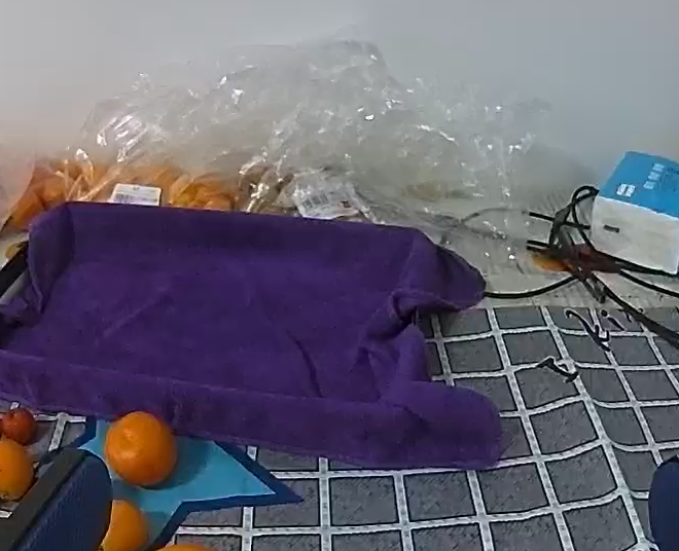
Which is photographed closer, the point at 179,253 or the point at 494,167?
the point at 179,253

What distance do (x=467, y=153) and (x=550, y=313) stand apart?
18.3 centimetres

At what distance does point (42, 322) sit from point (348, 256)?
0.824 feet

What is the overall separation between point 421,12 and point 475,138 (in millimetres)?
140

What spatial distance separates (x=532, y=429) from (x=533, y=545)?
87 mm

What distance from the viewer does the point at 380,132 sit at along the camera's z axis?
1.872ft

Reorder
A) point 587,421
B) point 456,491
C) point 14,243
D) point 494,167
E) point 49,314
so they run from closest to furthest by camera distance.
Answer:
1. point 456,491
2. point 587,421
3. point 49,314
4. point 14,243
5. point 494,167

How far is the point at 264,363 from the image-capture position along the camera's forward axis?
0.425 m

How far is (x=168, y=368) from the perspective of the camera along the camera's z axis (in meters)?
0.419

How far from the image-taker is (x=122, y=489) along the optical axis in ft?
1.122

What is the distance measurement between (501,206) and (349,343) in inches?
9.16

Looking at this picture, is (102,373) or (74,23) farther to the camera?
(74,23)

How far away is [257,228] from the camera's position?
0.526 metres

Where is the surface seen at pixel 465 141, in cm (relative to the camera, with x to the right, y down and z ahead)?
(11.5, -12.4, 56.7)

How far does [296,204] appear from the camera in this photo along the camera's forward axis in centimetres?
54.9

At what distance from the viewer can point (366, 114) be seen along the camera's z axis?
57.0 cm

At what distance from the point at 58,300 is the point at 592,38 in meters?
0.564

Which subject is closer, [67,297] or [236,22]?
[67,297]

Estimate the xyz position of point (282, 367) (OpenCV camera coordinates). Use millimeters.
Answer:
(-38, 62, 422)

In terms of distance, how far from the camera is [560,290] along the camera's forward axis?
50.5 cm

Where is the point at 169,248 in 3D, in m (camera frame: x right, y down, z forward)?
(-0.147, -0.023, 0.535)

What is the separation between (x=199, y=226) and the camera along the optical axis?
1.747ft

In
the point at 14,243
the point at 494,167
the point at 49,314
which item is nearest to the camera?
the point at 49,314
